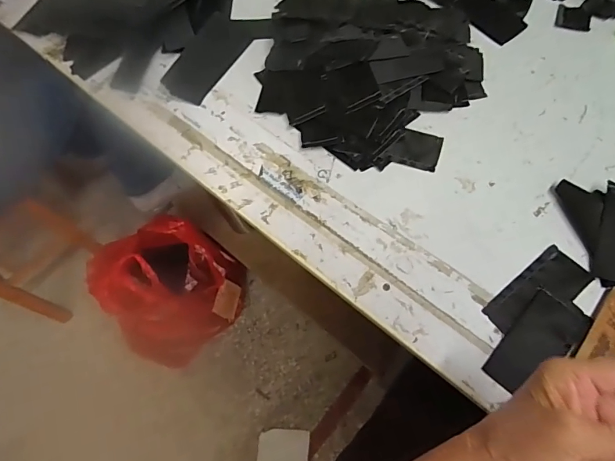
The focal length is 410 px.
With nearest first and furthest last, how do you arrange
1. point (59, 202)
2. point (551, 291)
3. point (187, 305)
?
point (551, 291) → point (187, 305) → point (59, 202)

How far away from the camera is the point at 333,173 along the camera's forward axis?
20.40 inches

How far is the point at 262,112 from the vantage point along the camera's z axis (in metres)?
0.57

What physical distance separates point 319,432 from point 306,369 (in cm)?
15.8

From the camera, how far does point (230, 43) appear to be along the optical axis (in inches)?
24.53

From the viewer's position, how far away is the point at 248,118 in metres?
0.57

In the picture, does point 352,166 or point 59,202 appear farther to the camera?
point 59,202

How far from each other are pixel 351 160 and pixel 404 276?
0.16 metres

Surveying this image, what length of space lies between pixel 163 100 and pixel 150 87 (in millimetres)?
32

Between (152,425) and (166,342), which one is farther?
(152,425)

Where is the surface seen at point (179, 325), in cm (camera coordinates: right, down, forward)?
(-31.2, 23.3, 105.4)

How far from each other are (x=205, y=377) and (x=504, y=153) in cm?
99.3

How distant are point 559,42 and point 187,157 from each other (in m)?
0.55

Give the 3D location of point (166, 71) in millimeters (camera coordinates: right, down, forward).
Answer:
(-200, -229, 607)

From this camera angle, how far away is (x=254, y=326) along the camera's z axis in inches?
47.54

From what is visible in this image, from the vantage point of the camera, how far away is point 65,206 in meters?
1.34

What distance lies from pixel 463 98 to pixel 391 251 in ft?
0.81

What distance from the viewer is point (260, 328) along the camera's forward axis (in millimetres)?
1205

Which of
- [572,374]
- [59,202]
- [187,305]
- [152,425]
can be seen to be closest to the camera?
[572,374]

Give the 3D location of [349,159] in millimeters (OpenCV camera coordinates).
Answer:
(54, -89, 514)

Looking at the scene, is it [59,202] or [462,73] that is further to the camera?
[59,202]

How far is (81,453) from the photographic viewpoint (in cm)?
117.7

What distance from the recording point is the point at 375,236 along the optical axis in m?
0.47
